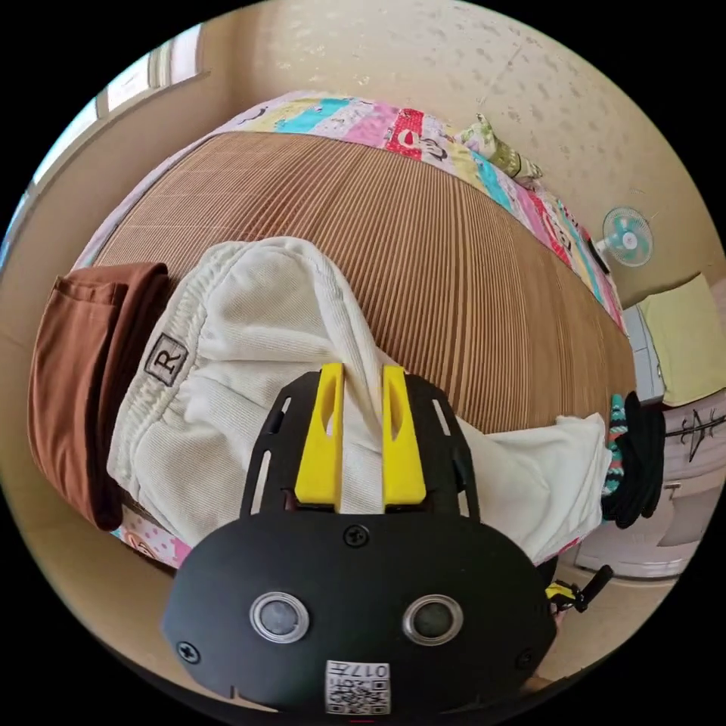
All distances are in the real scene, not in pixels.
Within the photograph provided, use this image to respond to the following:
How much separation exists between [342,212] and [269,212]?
0.13 meters

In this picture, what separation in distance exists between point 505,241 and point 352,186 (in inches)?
16.16

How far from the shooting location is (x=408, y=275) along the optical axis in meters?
0.32

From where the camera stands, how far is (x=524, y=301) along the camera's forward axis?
398mm

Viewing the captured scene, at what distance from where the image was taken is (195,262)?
244 mm

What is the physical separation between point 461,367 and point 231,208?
1.623 ft

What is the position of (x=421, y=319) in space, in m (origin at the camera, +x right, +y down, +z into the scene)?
(0.085, -0.078, 0.312)

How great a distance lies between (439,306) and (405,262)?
94 mm

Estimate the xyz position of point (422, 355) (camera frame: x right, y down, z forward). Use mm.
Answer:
(82, -23, 300)

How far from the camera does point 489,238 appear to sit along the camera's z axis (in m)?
0.42

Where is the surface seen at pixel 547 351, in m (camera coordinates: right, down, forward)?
(0.422, -0.046, 0.389)

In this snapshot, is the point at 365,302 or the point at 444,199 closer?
the point at 365,302

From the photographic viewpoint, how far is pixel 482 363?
1.073 ft

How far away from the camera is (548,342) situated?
1.305 ft

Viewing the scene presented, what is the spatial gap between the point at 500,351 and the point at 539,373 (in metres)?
0.13

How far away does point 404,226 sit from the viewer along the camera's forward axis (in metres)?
0.35

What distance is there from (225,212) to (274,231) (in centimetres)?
12.3

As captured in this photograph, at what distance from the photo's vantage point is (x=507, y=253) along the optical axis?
42.1cm

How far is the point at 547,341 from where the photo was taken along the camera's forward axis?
0.40 m
